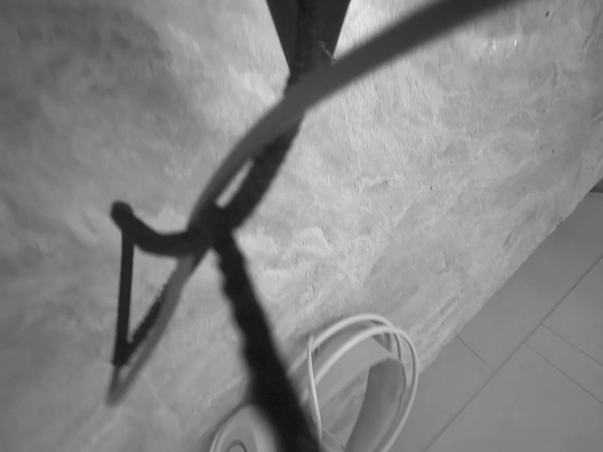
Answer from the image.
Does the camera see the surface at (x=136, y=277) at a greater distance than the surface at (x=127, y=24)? Yes.
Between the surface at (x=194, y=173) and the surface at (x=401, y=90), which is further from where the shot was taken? The surface at (x=401, y=90).
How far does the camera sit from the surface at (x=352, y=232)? About 23.2 cm.
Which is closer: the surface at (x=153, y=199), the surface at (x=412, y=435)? The surface at (x=153, y=199).
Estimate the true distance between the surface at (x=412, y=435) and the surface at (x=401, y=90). About 46.3 cm.
